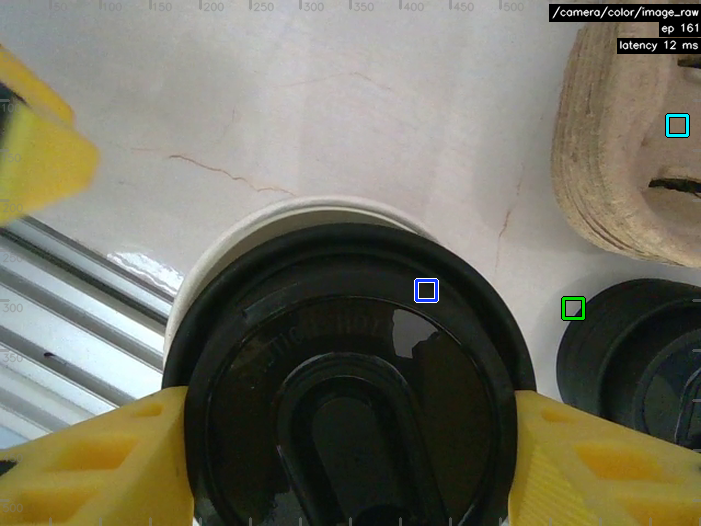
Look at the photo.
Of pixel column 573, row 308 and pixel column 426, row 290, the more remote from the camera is pixel column 573, row 308.
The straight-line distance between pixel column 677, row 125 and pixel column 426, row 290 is 15.2 cm.
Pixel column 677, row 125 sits 16.6 cm from the camera.
